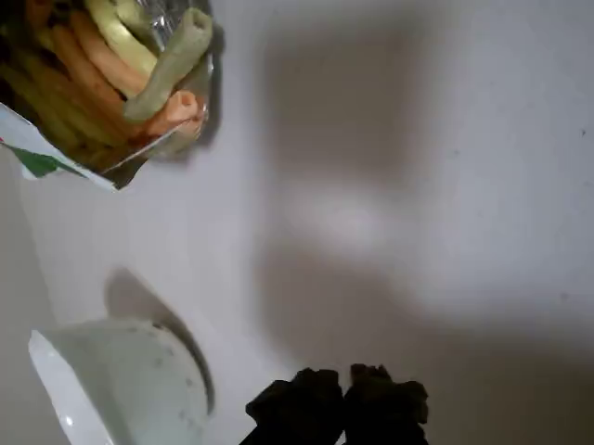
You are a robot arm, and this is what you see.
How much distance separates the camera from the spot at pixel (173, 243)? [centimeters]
22.5
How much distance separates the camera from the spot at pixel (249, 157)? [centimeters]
17.0
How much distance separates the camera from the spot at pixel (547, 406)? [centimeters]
13.0
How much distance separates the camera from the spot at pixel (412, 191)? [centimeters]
13.5
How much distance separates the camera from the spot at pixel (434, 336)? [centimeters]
14.8
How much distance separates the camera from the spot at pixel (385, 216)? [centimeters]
14.4
